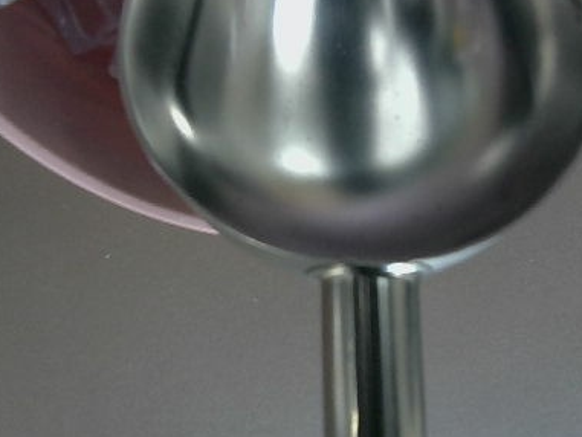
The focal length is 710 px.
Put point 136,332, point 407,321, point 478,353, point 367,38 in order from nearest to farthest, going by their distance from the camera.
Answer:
point 407,321 < point 367,38 < point 136,332 < point 478,353

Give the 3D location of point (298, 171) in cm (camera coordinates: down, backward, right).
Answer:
(-0.8, -12.6, 0.1)

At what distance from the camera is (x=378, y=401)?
0.333ft

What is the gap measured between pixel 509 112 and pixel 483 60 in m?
0.011

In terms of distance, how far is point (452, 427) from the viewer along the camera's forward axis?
31.9 cm

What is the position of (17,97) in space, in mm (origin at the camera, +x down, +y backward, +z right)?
(-28, -166, -64)

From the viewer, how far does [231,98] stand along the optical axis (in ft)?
0.428

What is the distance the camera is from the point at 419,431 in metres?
0.103

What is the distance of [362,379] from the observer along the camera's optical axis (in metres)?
0.103

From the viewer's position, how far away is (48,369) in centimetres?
27.2

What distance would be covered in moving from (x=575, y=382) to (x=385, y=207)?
0.802 feet

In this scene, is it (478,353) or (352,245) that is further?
(478,353)

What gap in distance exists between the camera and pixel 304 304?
28.1 centimetres

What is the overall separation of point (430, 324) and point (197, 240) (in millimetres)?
105

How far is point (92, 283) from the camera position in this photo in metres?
0.262

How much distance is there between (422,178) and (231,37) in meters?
0.045

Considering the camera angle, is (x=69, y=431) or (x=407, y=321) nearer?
(x=407, y=321)

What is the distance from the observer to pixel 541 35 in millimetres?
132

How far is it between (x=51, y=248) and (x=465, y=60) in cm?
17.7

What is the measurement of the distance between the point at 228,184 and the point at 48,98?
7.2 centimetres

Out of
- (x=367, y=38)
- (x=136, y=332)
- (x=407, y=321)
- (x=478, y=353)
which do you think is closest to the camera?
(x=407, y=321)

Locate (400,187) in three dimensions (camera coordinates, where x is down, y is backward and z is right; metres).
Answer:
(-0.005, -0.122, 0.019)
